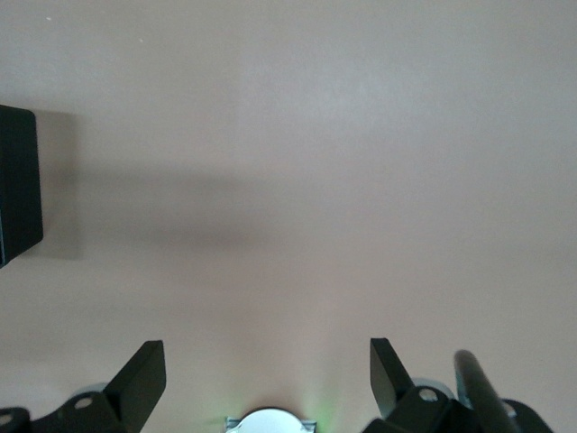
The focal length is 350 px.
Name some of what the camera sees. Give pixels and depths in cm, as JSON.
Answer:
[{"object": "box", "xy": [17, 180], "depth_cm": 52.6}]

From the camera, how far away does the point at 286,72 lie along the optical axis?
0.557 meters

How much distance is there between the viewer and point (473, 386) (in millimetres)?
121

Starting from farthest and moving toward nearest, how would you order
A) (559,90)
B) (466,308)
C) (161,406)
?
(161,406), (466,308), (559,90)

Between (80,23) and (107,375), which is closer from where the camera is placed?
(80,23)

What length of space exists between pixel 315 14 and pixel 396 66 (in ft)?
0.496

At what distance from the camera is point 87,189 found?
1.962 feet

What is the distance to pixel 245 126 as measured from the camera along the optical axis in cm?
57.6

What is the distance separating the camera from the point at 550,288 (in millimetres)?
657

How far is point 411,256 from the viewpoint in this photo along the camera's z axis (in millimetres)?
637

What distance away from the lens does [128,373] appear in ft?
0.395

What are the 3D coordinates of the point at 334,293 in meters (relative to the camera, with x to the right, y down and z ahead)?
(0.082, 0.141, 0.653)

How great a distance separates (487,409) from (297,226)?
52.7 centimetres

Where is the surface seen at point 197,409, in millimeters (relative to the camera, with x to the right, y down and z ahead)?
(-191, 393, 711)

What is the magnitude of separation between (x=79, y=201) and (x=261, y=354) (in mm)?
436

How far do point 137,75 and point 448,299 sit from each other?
67.5 centimetres

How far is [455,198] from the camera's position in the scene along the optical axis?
2.007 feet

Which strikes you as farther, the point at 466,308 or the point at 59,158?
the point at 466,308
